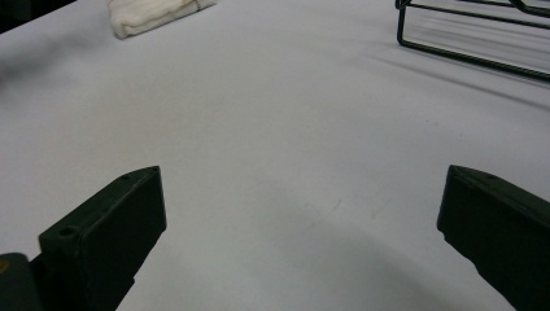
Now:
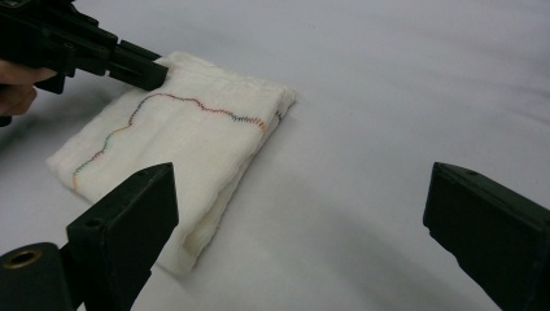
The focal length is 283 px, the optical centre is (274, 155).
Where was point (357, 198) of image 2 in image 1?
[245, 112]
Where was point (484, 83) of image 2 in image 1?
[353, 41]
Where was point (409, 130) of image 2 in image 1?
[293, 71]
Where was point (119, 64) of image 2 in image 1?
moved
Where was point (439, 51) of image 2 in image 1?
[330, 23]
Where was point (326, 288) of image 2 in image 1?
[210, 162]
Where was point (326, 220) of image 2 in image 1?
[221, 126]
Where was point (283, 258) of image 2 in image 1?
[186, 149]
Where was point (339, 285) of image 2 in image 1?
[219, 159]
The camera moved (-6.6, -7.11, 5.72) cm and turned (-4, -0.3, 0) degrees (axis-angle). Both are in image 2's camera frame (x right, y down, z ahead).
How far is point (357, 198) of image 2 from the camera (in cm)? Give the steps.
Match in image 1: (245, 112)
Lens distortion: small
Without the rotation = (245, 112) rotated by (4, 0.3, 0) degrees = (246, 92)
Shift in x = 246 - 357 = -111 px
Pixels from centre = 246 - 274 = -28 px
Depth = (focal length * move right - pixels from centre * move ahead) / shift = (283 * (-6.6) - (-28) * 5.72) / (-111) = (-1867.8 - (-160.16)) / (-111) = -1707.64 / (-111) = 15.4 cm
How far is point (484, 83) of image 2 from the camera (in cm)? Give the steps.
Match in image 1: (353, 41)
Lens distortion: small
Without the rotation = (353, 41) rotated by (4, 0.3, 0) degrees = (357, 17)
Shift in x = 357 - 484 = -127 px
Pixels from centre = 357 - 274 = 83 px
Depth = (focal length * move right - pixels from centre * move ahead) / shift = (283 * (-6.6) - 83 * 5.72) / (-127) = (-1867.8 - 474.76) / (-127) = -2342.56 / (-127) = 18.4 cm
